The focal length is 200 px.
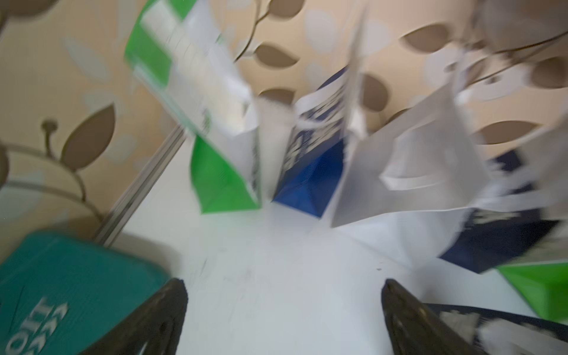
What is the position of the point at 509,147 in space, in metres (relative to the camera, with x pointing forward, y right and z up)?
(0.502, 0.575, 0.071)

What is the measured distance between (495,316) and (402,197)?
150mm

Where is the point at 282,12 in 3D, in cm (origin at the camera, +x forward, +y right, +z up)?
(41.2, -0.1, 31.9)

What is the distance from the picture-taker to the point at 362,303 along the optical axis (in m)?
0.320

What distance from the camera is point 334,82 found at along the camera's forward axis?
1.095ft

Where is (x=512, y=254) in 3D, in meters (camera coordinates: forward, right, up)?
(0.297, 0.345, -0.109)

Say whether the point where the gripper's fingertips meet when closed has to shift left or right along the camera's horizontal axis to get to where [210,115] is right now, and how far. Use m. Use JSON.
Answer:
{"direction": "left", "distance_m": 0.083}

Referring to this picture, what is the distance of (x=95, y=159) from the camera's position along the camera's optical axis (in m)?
0.286

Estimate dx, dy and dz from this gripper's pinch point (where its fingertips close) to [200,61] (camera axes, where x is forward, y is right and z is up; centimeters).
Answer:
(13.8, -9.8, 17.8)

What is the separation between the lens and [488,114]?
45.8 centimetres

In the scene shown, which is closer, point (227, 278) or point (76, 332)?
point (76, 332)

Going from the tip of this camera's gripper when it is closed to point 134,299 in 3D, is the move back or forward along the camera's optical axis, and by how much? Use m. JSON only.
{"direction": "forward", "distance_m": 0.141}

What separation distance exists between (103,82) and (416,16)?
52.4 cm

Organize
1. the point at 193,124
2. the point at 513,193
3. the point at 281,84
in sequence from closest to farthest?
1. the point at 193,124
2. the point at 513,193
3. the point at 281,84

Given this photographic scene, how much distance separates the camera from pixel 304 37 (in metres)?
0.434

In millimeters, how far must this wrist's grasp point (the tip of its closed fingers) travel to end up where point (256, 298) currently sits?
245

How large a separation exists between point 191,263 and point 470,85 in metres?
0.640

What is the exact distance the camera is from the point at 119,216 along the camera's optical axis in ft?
1.114

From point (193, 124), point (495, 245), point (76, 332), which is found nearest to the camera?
point (193, 124)

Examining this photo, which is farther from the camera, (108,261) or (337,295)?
(337,295)

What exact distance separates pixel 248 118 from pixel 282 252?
0.705 ft

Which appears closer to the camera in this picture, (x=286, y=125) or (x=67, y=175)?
(x=67, y=175)

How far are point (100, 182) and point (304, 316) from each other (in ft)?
1.195

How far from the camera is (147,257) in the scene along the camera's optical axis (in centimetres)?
31.0

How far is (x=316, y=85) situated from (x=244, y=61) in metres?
0.194

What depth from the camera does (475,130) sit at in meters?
0.493

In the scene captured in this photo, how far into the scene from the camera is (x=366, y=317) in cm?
31.1
